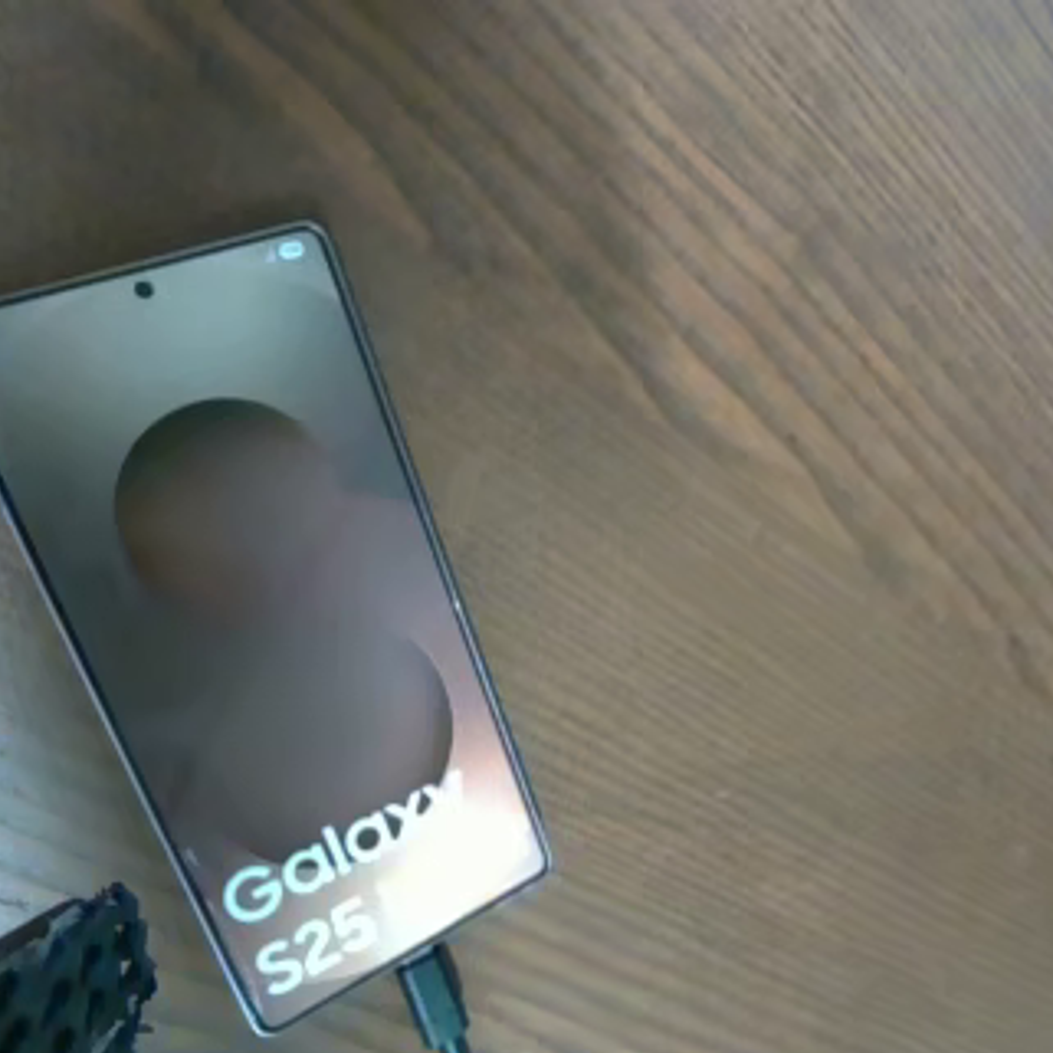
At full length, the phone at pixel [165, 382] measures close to 160 millimetres.
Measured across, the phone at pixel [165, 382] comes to 78 millimetres.
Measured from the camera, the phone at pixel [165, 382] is 211 millimetres away.
